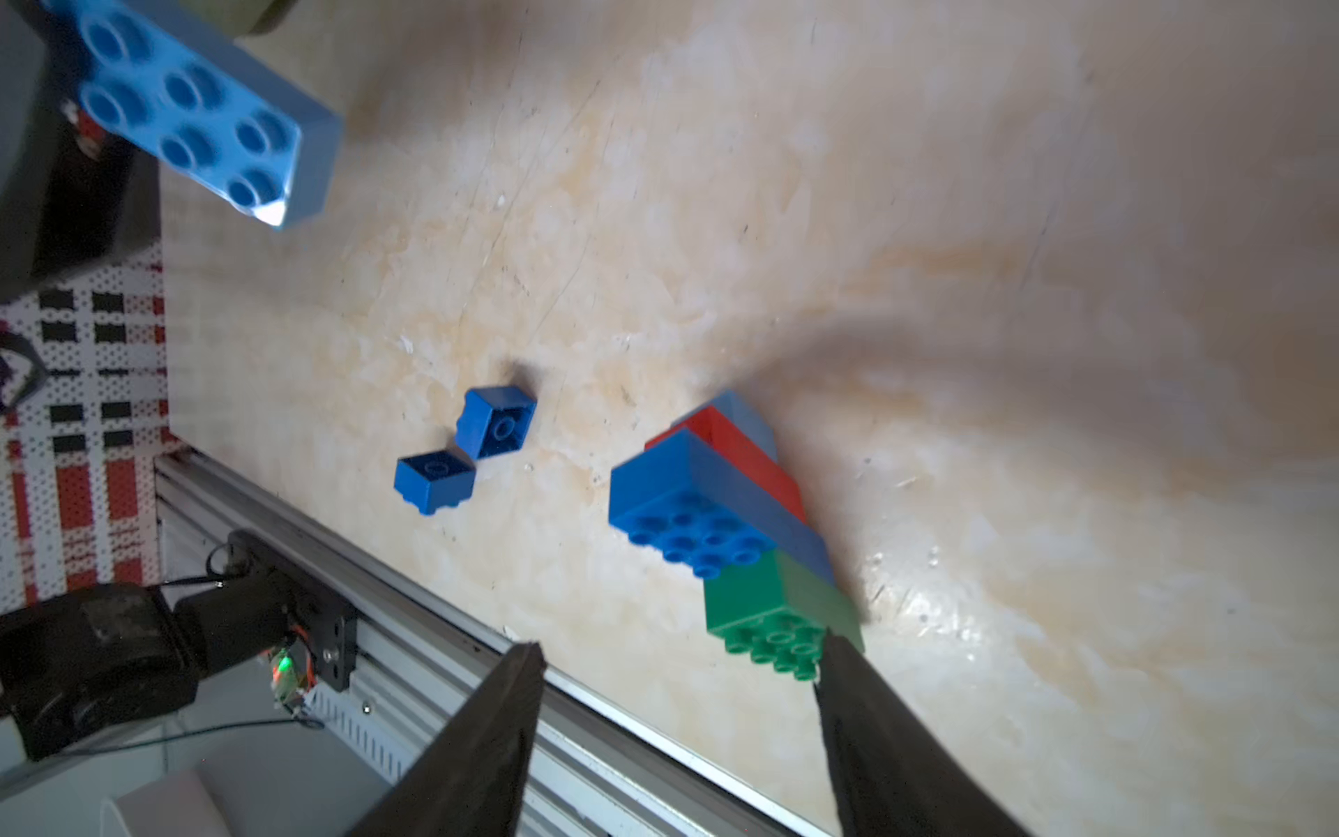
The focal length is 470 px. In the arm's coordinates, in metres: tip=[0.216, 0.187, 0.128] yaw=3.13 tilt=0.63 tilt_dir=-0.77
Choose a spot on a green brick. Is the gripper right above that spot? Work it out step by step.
Green brick: at (774, 605)
Going straight down, the gripper lands at: (771, 569)
Gap right in the picture ≈ 0.003 m
Gap up in the picture ≈ -0.009 m
Picture right, in the arm's axes = (cos(yaw), sin(yaw)) = (cos(3.13), sin(3.13)) = (-1.000, 0.012)
Picture up, in the arm's axes = (-sin(yaw), cos(yaw)) = (-0.012, -1.000)
Move = gap right * picture right + gap up * picture up = 0.003 * (-1.000, 0.012) + (-0.009) * (-0.012, -1.000) = (-0.003, 0.009) m
Goal = tip + move = (0.216, 0.187) + (-0.003, 0.009) = (0.213, 0.196) m
Distance to move = sqrt((-0.003)^2 + 0.009^2) = 0.009 m
Lined up (within 0.02 m)? 0.009 < 0.02, so yes
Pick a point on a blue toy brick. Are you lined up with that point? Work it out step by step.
Blue toy brick: at (685, 503)
Going straight down, the gripper lands at: (771, 569)
Gap right in the picture ≈ -0.017 m
Gap up in the picture ≈ 0.024 m
Picture right, in the arm's axes = (cos(yaw), sin(yaw)) = (cos(3.13), sin(3.13)) = (-1.000, 0.012)
Picture up, in the arm's axes = (-sin(yaw), cos(yaw)) = (-0.012, -1.000)
Move = gap right * picture right + gap up * picture up = -0.017 * (-1.000, 0.012) + 0.024 * (-0.012, -1.000) = (0.017, -0.024) m
Goal = tip + move = (0.216, 0.187) + (0.017, -0.024) = (0.233, 0.163) m
Distance to move = sqrt(0.017^2 + (-0.024)^2) = 0.029 m
Lined up (within 0.02 m)? 0.029 >= 0.02, so no
